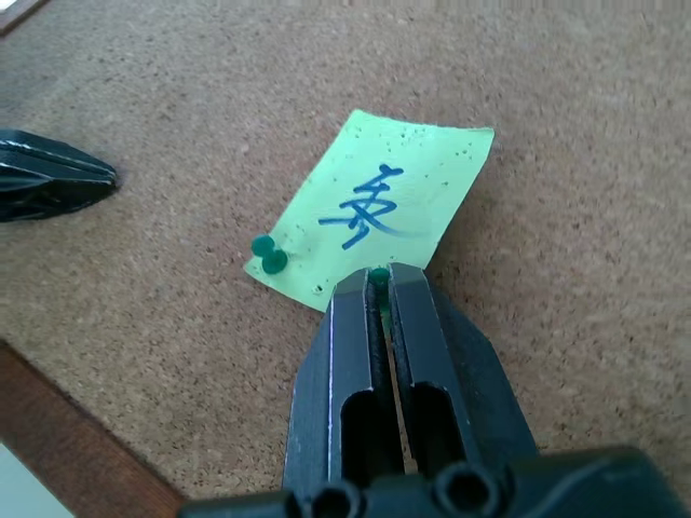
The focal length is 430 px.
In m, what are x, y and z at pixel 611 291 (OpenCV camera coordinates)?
(0.076, 0.009, 0.118)

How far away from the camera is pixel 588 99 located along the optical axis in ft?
0.498

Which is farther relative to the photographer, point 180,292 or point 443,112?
point 443,112

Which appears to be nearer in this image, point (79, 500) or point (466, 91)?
point (79, 500)

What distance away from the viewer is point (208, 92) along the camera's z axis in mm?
176

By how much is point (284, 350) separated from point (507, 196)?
3.34 inches

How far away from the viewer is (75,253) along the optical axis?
14.6 centimetres

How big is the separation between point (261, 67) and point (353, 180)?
0.076 metres

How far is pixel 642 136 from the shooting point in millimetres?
142

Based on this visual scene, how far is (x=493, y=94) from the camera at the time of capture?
0.517ft

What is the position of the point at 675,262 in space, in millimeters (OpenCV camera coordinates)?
(95, 1, 120)

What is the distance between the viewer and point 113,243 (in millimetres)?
146

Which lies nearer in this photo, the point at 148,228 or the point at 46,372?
the point at 46,372

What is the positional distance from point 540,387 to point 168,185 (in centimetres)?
13.7

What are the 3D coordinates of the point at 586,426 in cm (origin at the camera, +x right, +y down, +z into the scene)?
(6.0, 4.1, 10.3)

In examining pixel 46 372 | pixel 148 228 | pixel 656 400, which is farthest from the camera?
pixel 148 228

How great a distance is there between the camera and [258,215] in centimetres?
14.4

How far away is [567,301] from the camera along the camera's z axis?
0.119 metres

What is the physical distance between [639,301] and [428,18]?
14.0 cm

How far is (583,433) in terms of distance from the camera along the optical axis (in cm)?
10.3

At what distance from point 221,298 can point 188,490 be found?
5.2 centimetres

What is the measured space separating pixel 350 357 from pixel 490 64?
0.144 meters

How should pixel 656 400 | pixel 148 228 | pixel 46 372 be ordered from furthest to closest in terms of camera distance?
pixel 148 228
pixel 46 372
pixel 656 400
